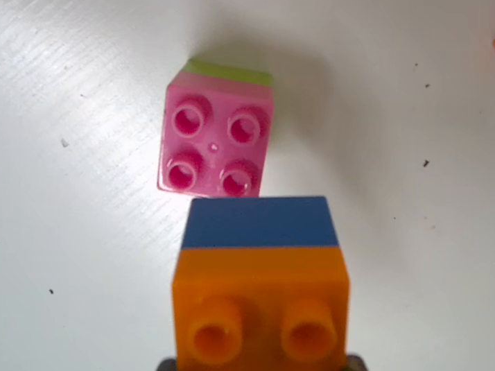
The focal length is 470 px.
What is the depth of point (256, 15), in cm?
17.0
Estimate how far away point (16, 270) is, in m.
0.196
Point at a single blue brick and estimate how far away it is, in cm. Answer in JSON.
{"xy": [261, 222], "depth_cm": 10.8}
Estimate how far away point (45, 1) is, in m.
0.166
